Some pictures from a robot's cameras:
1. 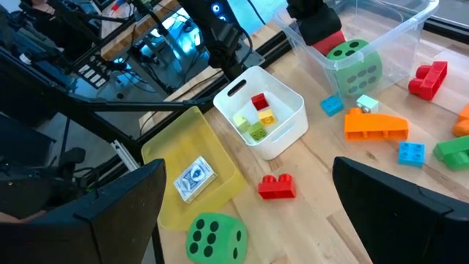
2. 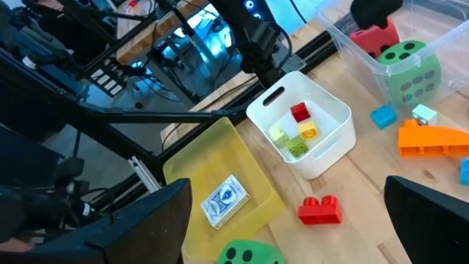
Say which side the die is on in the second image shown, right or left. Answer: Right.
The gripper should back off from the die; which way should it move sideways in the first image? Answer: Left.
